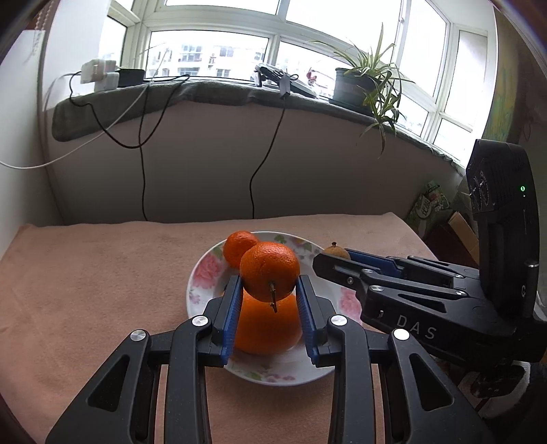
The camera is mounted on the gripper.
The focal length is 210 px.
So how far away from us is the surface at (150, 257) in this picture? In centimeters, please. about 23.2 cm
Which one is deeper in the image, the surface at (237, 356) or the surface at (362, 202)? the surface at (362, 202)
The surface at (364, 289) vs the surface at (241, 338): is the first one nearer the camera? yes
